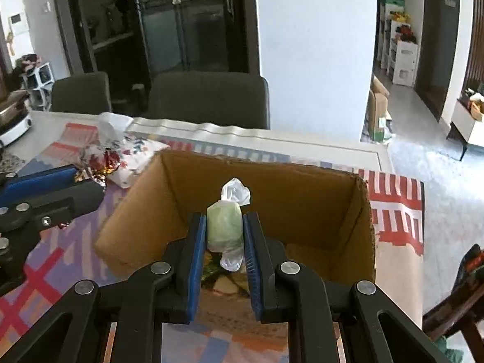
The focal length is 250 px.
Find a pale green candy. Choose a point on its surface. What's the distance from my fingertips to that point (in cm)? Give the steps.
Where the fingertips would meet: pixel (226, 221), depth ~ 12.9 cm
Pale green candy: pixel (223, 217), depth ~ 11.8 cm
Ahead = object depth - fingertip depth = 11.8 - 12.9 = -1.1 cm
Right of the fingertips ~ -0.1 cm
Down from the fingertips ~ -0.5 cm
Straight-line distance = sqrt(ahead**2 + right**2 + down**2) = sqrt((-1.1)**2 + (-0.1)**2 + (-0.5)**2) = 1.2 cm
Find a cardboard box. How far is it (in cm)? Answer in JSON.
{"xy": [317, 210], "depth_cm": 27.2}
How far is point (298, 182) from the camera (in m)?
0.258
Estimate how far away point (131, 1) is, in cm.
138.9
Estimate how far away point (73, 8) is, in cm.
156.3
